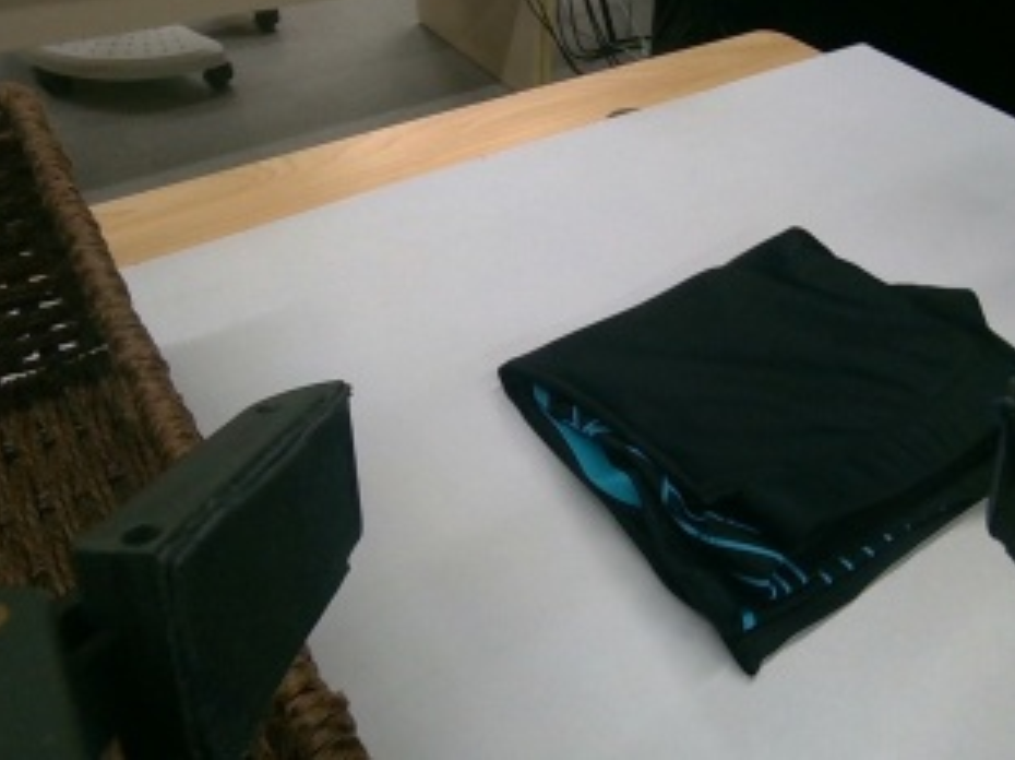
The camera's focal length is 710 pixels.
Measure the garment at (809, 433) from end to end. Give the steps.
Physical size: about 15.6 cm
Edges: (690, 279), (903, 553)
Apparent size = sqrt((903 - 690)^2 + (553 - 279)^2) = 347 px
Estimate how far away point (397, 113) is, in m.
1.667
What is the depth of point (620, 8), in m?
2.022
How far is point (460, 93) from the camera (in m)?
1.760
